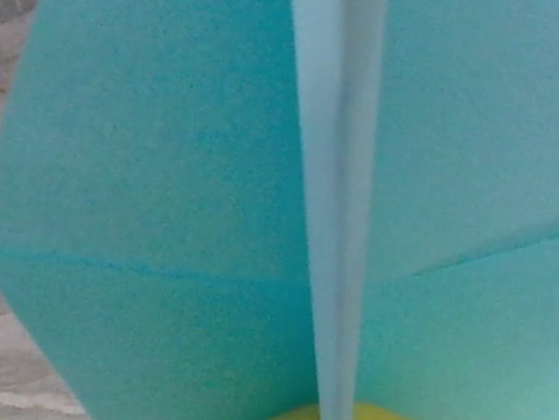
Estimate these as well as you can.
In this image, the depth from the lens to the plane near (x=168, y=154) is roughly 60 mm.
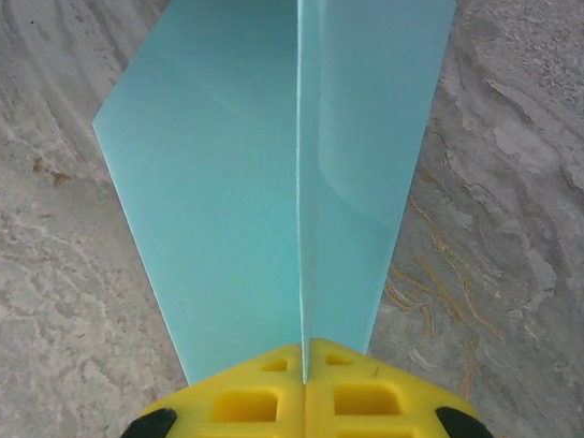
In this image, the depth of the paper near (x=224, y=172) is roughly 127 mm.
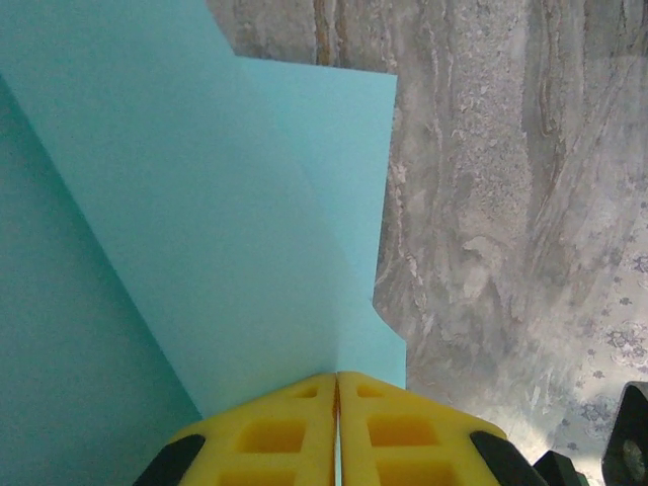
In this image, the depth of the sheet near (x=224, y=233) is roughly 67 mm.
